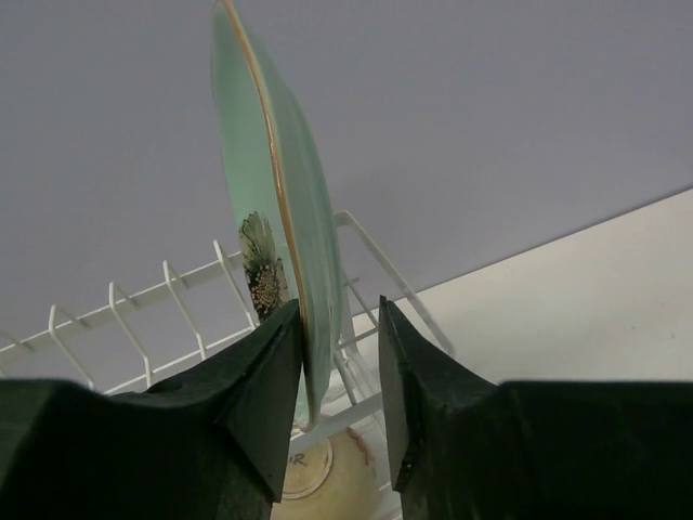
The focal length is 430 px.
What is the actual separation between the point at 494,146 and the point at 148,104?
0.34 meters

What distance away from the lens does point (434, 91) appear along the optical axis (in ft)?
1.30

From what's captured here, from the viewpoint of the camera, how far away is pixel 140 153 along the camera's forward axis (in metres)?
0.35

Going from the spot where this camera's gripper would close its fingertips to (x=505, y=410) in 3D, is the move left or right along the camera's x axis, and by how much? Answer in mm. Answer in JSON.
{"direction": "right", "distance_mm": 19}

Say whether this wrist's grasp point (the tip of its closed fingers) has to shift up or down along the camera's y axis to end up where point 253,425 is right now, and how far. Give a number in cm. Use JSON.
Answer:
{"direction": "down", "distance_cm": 1.7}

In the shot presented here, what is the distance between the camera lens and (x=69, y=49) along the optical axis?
0.942ft

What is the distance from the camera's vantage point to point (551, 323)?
20.12 inches

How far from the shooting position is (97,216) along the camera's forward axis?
1.206ft

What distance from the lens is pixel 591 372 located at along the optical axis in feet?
1.51

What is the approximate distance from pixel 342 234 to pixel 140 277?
0.21 metres

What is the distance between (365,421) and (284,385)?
0.37 metres

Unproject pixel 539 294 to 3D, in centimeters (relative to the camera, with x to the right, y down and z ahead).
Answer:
(23.7, 4.6, 54.4)

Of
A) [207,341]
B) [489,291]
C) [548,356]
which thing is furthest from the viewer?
[489,291]

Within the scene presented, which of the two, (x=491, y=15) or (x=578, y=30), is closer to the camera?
(x=491, y=15)

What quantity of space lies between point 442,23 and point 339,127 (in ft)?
0.40

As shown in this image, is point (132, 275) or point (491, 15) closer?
point (491, 15)

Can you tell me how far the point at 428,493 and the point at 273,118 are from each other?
0.354 ft

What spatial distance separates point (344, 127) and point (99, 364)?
0.37m

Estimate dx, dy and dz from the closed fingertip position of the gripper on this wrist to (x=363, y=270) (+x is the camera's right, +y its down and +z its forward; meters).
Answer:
(0.016, -0.003, 0.369)

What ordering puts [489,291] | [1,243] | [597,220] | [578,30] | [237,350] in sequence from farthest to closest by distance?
[597,220], [489,291], [578,30], [1,243], [237,350]

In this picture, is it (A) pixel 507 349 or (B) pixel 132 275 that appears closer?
(B) pixel 132 275

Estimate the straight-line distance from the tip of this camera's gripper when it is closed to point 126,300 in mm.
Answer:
205

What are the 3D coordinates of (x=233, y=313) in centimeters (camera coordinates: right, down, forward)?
(-14.4, 6.6, 50.5)

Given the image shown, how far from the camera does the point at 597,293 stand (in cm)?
53.1

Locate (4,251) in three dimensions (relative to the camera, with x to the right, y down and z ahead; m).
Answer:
(-0.300, -0.005, 0.360)

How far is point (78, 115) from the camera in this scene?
314 millimetres

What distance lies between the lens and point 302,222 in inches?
5.44
